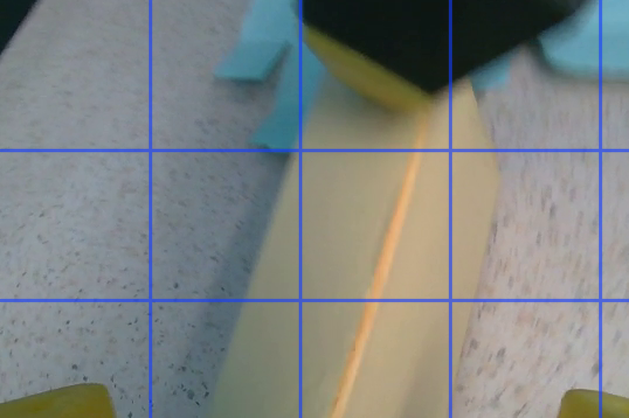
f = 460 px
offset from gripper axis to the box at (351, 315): Right by 0.4 centimeters, then up by 0.3 centimeters
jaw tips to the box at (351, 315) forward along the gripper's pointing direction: 2.8 centimeters
